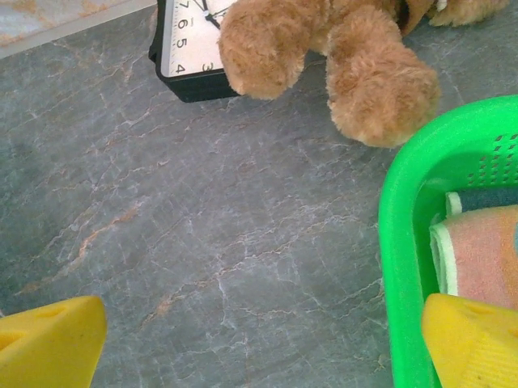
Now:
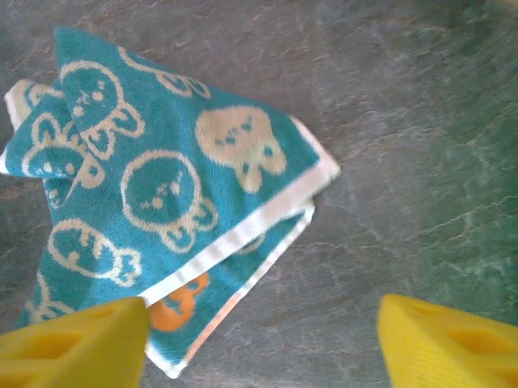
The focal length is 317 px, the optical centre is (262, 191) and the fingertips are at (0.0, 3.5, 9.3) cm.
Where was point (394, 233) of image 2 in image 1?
[330, 298]
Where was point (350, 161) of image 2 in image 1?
[292, 244]
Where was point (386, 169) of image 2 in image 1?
[318, 249]
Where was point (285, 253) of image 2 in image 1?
[250, 321]
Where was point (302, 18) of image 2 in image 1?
[249, 141]
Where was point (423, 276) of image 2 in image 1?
[355, 332]
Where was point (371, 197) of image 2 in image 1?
[309, 271]
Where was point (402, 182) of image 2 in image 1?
[331, 258]
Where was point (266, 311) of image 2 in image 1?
[239, 372]
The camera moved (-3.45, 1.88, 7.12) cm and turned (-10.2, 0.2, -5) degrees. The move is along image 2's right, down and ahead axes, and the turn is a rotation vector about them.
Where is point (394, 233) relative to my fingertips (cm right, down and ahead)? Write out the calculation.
Same point in image 1: (330, 298)
Lens distortion: small
Without the rotation = (330, 298) rotated by (10.2, -0.2, 5) degrees = (319, 243)
Shift in x = 319 - 394 = -75 px
Pixels from centre = 319 - 262 = 57 px
Depth = (focal length · move right - pixels from centre · move ahead) / shift = (317 · (-3.45) - 57 · 7.12) / (-75) = (-1093.65 - 405.84) / (-75) = -1499.49 / (-75) = 20.0 cm
Right of the camera = (x - centre x) · depth / focal length = (394 - 262) · 20.0 / 317 = 8.3 cm
Down from the camera = (y - centre y) · depth / focal length = (233 - 191) · 20.0 / 317 = 2.6 cm
From the fingertips = (right, down, depth) - fingertips = (8.3, 2.6, 20.0) - (0.0, 3.5, 9.3) = (8.3, -0.9, 10.7) cm
Between the fingers? no
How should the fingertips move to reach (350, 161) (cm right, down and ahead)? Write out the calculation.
Same point in image 1: (292, 244)
Lens distortion: small
Without the rotation = (292, 244) rotated by (10.2, -0.2, 5) degrees = (288, 189)
Shift in x = 288 - 350 = -62 px
Pixels from centre = 288 - 262 = 26 px
Depth = (focal length · move right - pixels from centre · move ahead) / shift = (317 · (-3.45) - 26 · 7.12) / (-62) = (-1093.65 - 185.12) / (-62) = -1278.77 / (-62) = 20.6 cm
Right of the camera = (x - centre x) · depth / focal length = (350 - 262) · 20.6 / 317 = 5.7 cm
Down from the camera = (y - centre y) · depth / focal length = (161 - 191) · 20.6 / 317 = -1.9 cm
From the fingertips = (right, down, depth) - fingertips = (5.7, -1.9, 20.6) - (0.0, 3.5, 9.3) = (5.7, -5.4, 11.3) cm
Between the fingers? no
